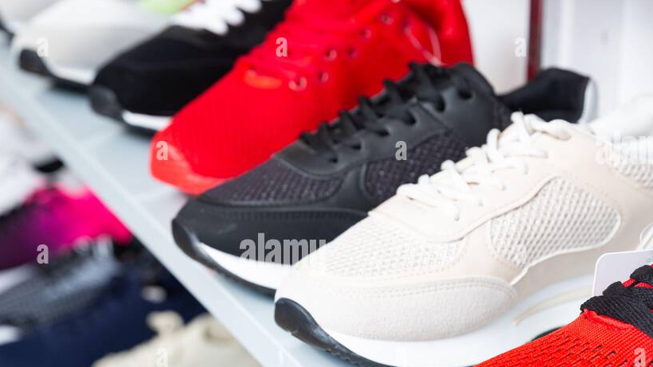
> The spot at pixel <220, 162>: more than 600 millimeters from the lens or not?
Yep
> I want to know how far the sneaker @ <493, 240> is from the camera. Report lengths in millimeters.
Maybe 880 millimeters.
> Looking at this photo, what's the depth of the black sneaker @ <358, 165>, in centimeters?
Depth: 95.6 centimeters.
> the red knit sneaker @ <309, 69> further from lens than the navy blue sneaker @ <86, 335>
Nope
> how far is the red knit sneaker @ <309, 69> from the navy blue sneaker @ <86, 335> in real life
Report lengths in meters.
approx 0.493 meters
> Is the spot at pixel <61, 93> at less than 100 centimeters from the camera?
Nope
